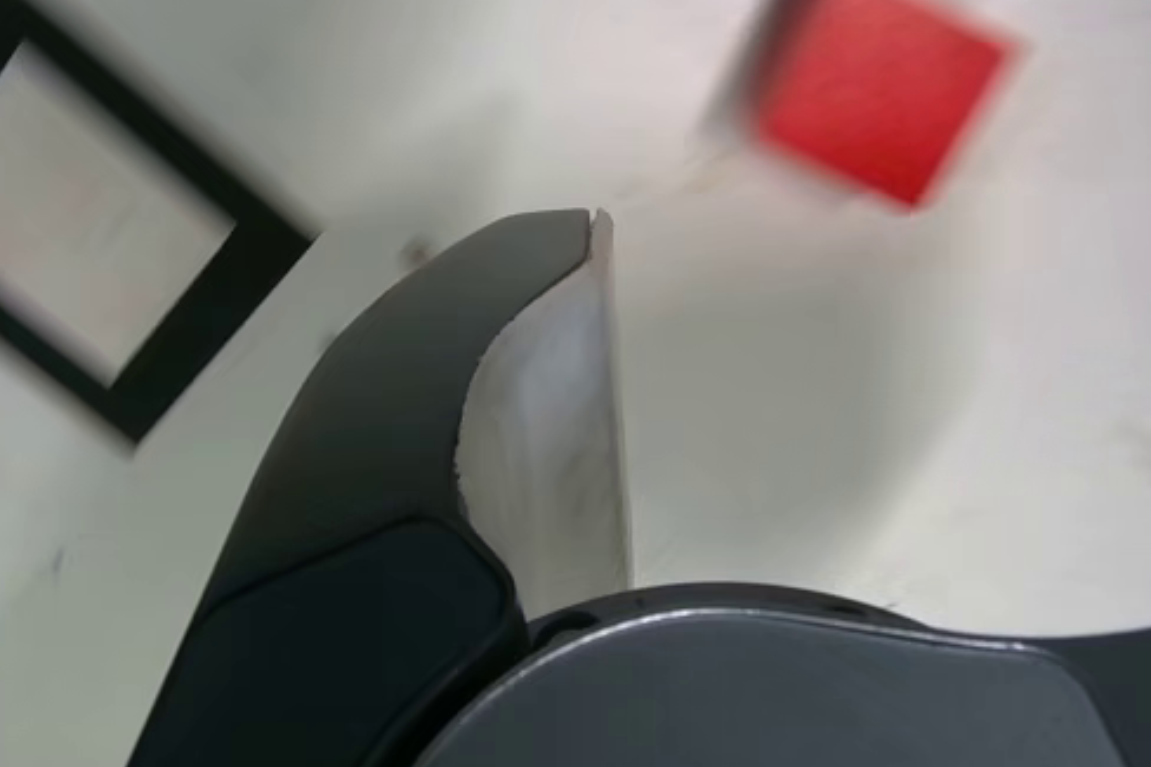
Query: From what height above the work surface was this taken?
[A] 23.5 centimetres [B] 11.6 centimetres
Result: [A]
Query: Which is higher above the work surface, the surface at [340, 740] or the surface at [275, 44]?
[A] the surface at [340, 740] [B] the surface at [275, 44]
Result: [A]
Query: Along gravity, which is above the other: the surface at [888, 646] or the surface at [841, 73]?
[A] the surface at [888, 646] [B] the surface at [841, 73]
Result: [A]
